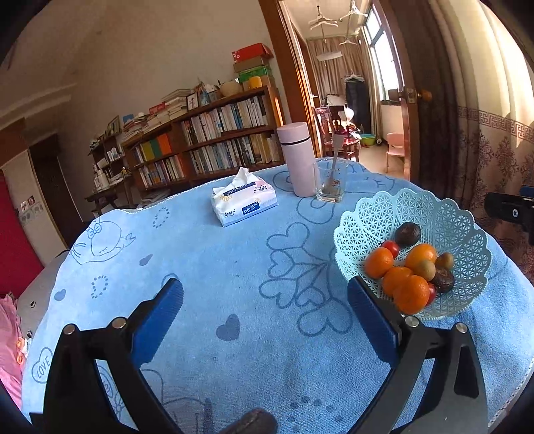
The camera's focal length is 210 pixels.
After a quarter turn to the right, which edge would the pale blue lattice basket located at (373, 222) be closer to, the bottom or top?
bottom
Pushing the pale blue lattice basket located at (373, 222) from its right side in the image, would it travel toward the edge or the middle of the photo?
the middle
